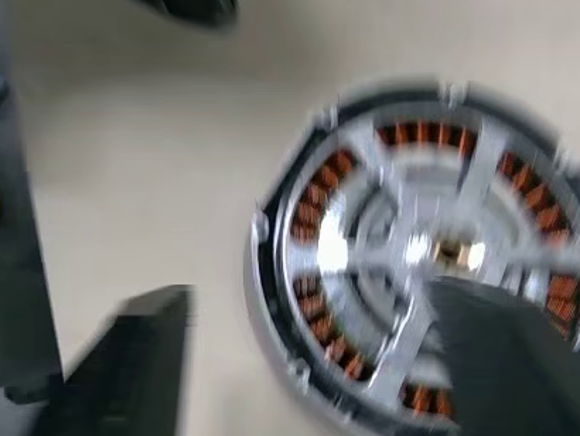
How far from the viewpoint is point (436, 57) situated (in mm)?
184

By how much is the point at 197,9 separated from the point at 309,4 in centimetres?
4.9

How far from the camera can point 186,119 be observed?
161mm

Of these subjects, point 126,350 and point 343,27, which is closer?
point 126,350

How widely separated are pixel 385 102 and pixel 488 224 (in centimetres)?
4.1

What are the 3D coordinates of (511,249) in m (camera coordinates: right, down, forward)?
(0.055, 0.008, 0.142)

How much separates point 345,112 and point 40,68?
88 mm

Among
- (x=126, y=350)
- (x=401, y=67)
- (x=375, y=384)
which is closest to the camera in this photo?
(x=126, y=350)

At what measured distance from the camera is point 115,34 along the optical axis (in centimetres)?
16.4

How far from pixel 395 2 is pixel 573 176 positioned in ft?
0.269

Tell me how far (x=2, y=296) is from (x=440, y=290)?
0.922ft

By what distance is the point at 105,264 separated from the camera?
145mm

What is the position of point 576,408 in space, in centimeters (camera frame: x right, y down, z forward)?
(3.4, 2.3, 6.8)

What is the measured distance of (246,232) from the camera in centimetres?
15.5

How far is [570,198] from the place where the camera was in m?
0.144

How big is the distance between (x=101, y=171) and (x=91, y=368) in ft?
0.306

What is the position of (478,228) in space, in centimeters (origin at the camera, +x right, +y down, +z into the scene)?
(4.7, 0.3, 14.2)

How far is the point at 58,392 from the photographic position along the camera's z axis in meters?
0.066

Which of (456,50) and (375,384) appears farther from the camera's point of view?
(456,50)

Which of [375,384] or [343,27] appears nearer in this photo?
[375,384]

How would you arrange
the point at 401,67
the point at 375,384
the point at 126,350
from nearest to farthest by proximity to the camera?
the point at 126,350, the point at 375,384, the point at 401,67

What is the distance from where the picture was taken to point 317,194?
0.142 m

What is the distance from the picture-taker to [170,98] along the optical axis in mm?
162
